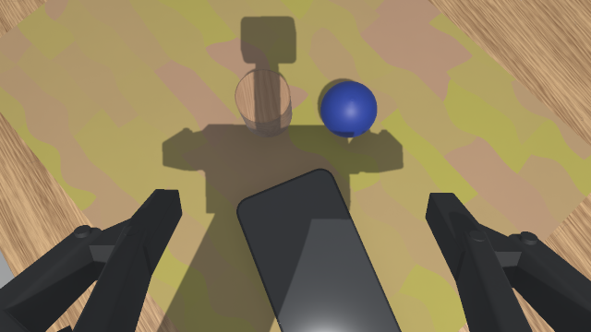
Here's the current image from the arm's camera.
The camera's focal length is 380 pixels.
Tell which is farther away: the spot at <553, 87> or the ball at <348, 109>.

the spot at <553, 87>

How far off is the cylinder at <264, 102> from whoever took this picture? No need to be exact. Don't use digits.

twenty-six centimetres

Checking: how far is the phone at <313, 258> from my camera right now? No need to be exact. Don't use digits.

twenty-seven centimetres

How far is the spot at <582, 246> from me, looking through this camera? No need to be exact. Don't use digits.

twenty-eight centimetres

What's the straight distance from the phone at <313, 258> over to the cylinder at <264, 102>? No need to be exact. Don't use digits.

eleven centimetres

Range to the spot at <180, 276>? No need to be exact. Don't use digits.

twenty-eight centimetres

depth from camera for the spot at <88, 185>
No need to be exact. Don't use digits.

twenty-nine centimetres

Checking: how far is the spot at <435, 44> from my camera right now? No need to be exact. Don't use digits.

thirty-one centimetres

